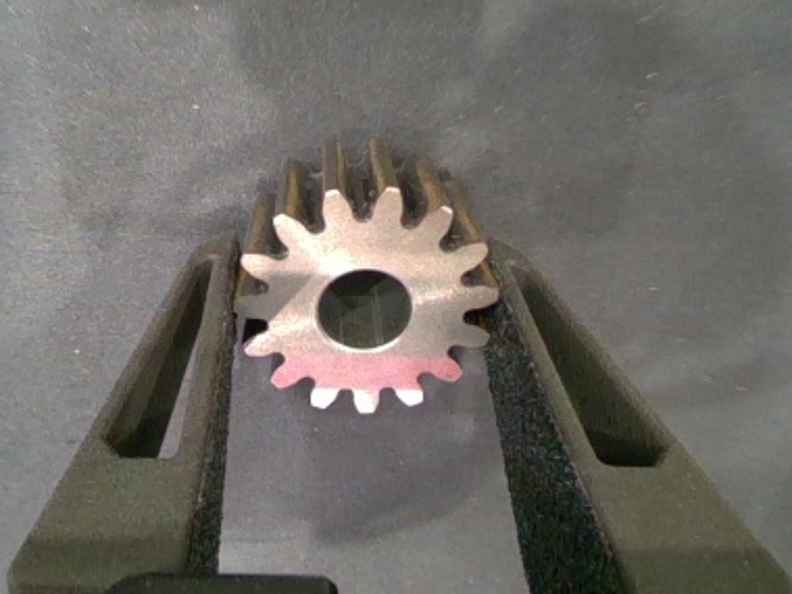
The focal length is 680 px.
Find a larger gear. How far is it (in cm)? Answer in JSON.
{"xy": [365, 255], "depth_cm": 10.7}
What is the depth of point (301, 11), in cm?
11.4
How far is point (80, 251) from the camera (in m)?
0.136
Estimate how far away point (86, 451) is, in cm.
7.7
